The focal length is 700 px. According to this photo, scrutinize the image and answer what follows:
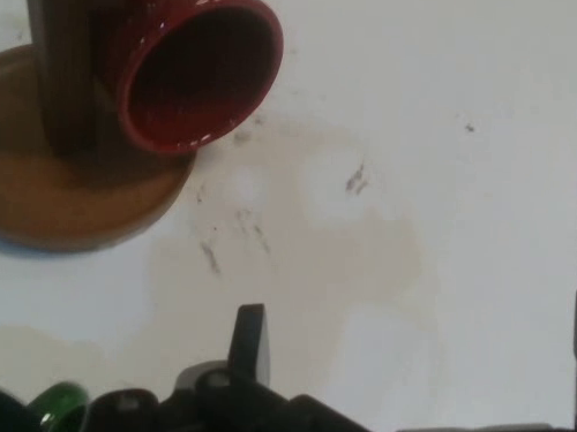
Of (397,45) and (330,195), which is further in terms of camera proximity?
(397,45)

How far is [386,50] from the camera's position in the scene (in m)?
0.537

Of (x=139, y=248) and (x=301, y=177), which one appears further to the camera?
(x=301, y=177)

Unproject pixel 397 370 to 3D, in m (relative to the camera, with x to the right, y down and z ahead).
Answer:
(0.061, 0.086, 0.391)

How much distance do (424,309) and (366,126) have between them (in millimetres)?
142

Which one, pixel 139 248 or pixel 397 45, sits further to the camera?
pixel 397 45

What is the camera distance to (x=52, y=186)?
1.304ft

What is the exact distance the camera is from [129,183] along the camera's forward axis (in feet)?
1.342

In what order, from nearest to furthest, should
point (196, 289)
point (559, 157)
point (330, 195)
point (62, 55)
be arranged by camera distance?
point (62, 55) → point (196, 289) → point (330, 195) → point (559, 157)

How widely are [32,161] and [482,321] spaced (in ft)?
0.918

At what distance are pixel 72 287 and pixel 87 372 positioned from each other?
0.162 ft

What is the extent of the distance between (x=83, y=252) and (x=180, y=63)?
128 mm

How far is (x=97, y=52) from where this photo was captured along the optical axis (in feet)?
1.164

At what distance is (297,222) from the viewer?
43.2cm

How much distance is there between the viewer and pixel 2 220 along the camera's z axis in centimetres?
37.7

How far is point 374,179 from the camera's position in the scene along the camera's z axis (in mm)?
464

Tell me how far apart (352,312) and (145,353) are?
11.9 cm

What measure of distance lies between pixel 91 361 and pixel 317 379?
4.66 inches

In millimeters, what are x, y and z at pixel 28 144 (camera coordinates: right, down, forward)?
(-152, -42, 409)

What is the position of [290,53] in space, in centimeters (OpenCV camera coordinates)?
(0.1, -12.1, 51.4)

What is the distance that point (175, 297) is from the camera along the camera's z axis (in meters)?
0.389

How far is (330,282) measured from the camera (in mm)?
413

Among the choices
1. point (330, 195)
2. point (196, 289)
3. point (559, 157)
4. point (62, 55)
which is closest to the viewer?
point (62, 55)
